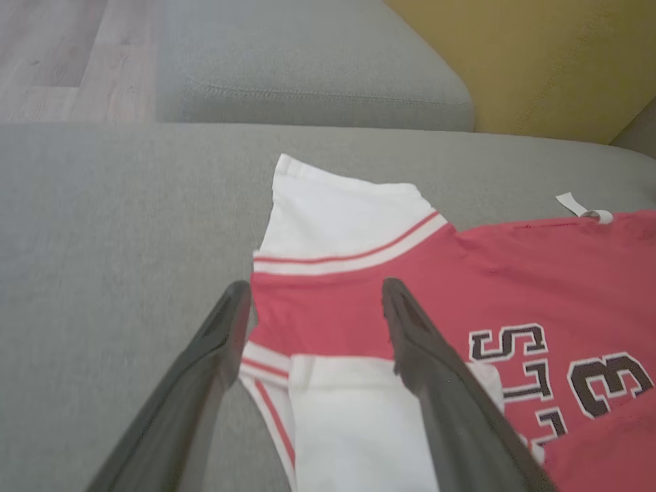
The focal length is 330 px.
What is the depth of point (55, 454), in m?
0.156
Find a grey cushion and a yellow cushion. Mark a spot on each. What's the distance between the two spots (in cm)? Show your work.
Grey cushion: pixel (288, 62), depth ≈ 51.1 cm
Yellow cushion: pixel (564, 63), depth ≈ 53.0 cm
Offset in the image plane ≈ 45.3 cm
Depth offset = 53.0 - 51.1 = 1.9 cm
Total distance = √(offset in the image plane² + depth offset²) = √(45.3² + 1.9²) = 45.3 cm
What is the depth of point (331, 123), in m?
0.532
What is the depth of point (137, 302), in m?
0.207
